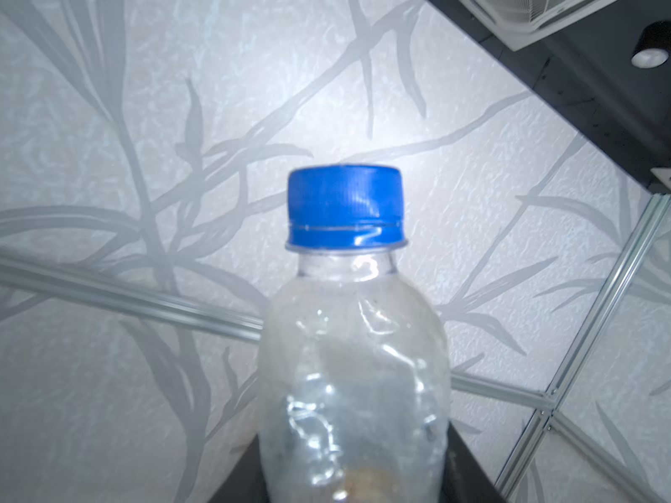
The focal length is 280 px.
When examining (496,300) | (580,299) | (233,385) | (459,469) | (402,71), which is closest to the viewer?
(459,469)

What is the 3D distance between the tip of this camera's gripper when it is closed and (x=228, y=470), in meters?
0.629

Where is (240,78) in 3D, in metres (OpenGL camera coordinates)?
(-0.129, 0.225, -0.404)

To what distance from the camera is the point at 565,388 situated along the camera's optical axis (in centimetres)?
69.6

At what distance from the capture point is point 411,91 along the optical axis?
454mm

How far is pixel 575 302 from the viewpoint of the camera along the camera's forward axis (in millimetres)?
664

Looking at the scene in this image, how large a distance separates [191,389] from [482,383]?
623 mm

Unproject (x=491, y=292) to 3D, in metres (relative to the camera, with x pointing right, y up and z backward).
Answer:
(0.350, -0.086, -0.604)

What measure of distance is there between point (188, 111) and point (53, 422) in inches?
19.32

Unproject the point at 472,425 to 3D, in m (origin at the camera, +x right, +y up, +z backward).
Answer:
(0.356, -0.421, -0.705)

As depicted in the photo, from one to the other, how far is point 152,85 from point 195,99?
50mm

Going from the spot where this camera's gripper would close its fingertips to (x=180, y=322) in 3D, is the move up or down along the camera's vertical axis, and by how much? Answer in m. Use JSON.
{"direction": "down", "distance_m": 0.051}

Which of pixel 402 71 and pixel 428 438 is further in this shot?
pixel 402 71

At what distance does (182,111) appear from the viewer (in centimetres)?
40.1

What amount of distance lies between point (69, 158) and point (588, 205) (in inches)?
36.71

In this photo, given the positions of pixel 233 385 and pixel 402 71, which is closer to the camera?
pixel 402 71

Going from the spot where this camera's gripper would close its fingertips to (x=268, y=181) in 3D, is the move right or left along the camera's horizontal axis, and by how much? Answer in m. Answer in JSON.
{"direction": "left", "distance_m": 0.109}

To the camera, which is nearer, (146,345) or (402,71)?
(402,71)

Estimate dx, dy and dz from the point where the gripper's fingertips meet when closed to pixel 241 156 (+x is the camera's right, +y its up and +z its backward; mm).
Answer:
(-144, 182, -338)

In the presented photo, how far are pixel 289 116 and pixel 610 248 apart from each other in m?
0.798

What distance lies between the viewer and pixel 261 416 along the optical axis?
74 millimetres

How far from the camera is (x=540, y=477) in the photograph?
701mm

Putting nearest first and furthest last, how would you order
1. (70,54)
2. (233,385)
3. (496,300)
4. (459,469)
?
(459,469) < (70,54) < (233,385) < (496,300)

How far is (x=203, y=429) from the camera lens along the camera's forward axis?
0.538 metres

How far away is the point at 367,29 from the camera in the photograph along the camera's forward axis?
1.367 feet

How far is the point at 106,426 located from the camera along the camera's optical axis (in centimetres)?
49.6

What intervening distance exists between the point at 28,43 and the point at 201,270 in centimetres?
30.7
